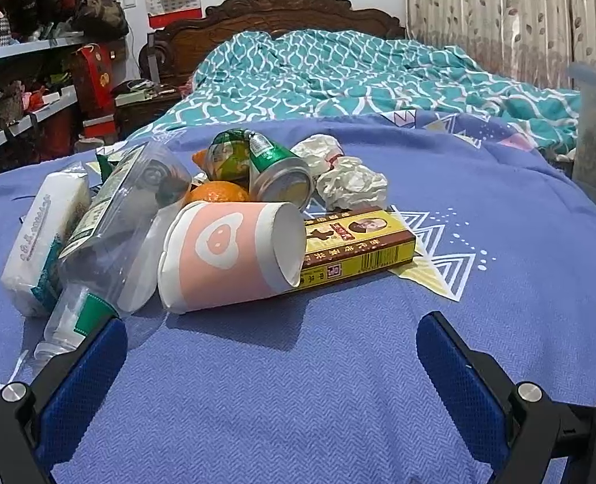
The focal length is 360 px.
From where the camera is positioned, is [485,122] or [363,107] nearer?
[485,122]

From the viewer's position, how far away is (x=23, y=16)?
1.069 meters

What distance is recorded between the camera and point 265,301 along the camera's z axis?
0.783ft

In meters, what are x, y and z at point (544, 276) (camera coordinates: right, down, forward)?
(0.203, 0.031, 0.240)

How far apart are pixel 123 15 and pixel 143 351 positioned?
2365 mm

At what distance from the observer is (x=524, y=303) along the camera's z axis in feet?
0.716

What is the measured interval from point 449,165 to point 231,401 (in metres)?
0.417

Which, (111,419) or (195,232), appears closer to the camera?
(111,419)

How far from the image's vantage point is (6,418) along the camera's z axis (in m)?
0.049

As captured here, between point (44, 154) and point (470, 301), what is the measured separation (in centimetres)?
200.2

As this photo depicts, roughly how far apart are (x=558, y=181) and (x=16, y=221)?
0.705 m

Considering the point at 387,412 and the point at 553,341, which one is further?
the point at 553,341

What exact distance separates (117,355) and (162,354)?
0.107 m

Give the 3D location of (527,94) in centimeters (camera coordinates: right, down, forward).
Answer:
(61.5, -37.5, 73.7)

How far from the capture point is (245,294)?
0.673 feet

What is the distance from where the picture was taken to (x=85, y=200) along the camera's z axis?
221mm

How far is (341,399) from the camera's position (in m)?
0.171

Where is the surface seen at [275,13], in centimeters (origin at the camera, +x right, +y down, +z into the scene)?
(-12.3, -147.1, 195.5)

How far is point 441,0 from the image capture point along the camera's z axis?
64.63 inches

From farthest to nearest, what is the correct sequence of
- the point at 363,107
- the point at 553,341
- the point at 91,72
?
the point at 91,72 → the point at 363,107 → the point at 553,341

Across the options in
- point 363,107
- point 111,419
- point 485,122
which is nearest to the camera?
point 111,419

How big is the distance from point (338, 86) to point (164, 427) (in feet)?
4.417

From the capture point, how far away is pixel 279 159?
278 millimetres
